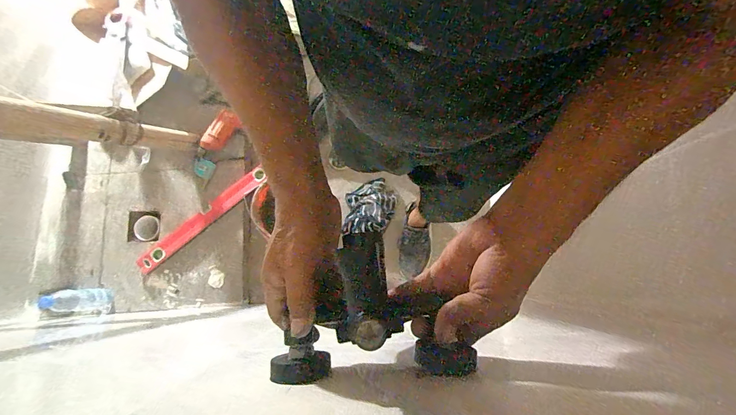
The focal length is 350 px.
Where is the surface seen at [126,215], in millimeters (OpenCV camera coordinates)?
(-878, 31, 1276)

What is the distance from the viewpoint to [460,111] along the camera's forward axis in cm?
37.5

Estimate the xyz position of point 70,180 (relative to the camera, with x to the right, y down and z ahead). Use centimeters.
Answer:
(-108.2, -9.6, 127.8)

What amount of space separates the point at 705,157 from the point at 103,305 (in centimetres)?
153.8

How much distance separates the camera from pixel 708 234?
16.00 inches

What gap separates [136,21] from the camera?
128.6 cm

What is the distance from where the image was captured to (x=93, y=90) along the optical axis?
1451 mm

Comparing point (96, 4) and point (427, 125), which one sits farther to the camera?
point (96, 4)

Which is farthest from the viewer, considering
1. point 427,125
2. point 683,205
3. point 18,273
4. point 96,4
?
point 96,4

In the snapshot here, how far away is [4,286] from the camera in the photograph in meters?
1.14

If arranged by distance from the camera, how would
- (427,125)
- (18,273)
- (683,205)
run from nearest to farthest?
1. (427,125)
2. (683,205)
3. (18,273)

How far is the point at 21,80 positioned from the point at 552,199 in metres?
1.73

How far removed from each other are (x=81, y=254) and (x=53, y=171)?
0.33 m

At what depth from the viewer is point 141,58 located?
4.236 ft

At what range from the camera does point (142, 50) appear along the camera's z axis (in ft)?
4.29

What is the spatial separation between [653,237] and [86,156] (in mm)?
1649

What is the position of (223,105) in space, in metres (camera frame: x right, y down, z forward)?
(-0.543, -0.381, 1.320)

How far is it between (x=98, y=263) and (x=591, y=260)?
4.870 feet

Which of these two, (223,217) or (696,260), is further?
(223,217)

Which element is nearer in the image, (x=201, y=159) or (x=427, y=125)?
(x=427, y=125)

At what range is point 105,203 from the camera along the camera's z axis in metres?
1.27

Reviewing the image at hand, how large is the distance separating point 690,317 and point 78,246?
164.6 centimetres

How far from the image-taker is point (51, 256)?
1.25 metres
